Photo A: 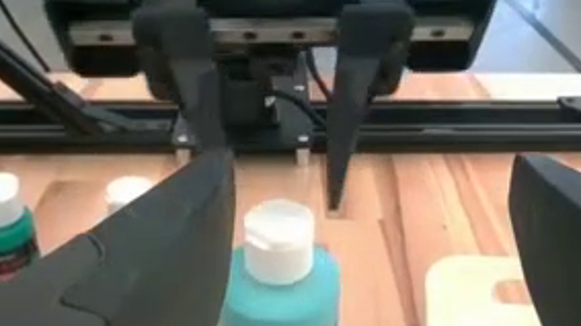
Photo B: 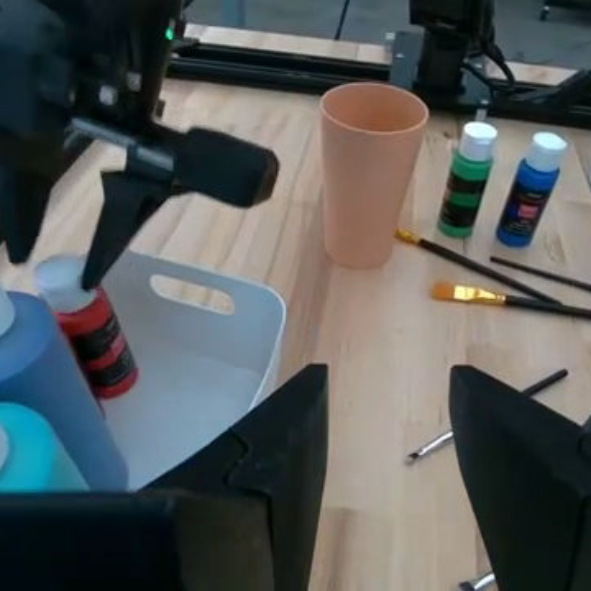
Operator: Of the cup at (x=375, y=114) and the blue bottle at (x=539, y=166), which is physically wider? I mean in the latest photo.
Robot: The cup
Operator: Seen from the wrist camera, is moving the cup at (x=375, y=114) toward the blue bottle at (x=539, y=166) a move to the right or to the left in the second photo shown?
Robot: Right
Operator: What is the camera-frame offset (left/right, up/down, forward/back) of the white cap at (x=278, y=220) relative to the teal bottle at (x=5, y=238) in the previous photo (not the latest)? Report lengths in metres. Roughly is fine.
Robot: Right by 0.17 m, up by 0.03 m, back by 0.13 m
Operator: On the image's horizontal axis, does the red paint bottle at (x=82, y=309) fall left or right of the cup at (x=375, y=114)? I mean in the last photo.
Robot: Left
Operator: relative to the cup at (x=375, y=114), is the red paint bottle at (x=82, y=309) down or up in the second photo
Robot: Down
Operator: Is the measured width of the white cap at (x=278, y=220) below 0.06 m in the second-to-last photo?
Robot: Yes
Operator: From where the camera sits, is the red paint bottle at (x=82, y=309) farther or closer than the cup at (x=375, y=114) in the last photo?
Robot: Closer
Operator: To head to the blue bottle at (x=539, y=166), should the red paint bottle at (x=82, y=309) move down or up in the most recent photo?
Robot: Up
